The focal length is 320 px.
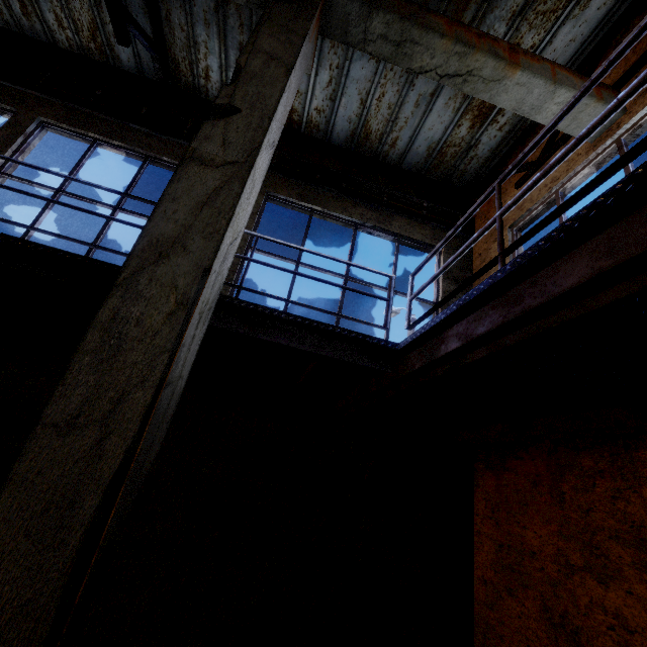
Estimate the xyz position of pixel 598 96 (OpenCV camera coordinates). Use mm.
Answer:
(3486, -2872, 4094)

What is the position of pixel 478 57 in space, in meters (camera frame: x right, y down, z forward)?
(1.88, -3.23, 3.92)

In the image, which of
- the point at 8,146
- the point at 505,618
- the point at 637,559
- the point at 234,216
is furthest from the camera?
the point at 8,146

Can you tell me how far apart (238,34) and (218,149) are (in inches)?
201

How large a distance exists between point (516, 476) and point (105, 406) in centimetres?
477

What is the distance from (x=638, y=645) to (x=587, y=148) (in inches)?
221

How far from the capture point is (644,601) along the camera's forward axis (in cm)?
269

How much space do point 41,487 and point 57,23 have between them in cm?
871

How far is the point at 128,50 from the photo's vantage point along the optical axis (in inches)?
245

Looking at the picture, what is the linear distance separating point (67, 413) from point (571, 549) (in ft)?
15.2

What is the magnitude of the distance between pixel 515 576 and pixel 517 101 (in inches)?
236

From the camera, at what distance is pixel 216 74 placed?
20.7 ft

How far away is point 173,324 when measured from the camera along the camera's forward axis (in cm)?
181

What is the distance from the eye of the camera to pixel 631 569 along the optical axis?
2.83m

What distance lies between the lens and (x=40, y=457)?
57.2 inches

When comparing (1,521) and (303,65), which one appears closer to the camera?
(1,521)

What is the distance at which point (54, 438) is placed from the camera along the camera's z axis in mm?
1490

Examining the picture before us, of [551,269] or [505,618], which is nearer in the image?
[551,269]

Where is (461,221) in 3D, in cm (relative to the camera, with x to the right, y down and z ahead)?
(98, -72, 229)

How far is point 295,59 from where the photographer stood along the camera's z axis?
9.75 feet

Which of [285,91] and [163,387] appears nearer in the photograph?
[163,387]

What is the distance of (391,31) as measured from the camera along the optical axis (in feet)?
12.7

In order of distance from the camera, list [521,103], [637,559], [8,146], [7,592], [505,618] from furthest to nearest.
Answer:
[8,146] → [521,103] → [505,618] → [637,559] → [7,592]
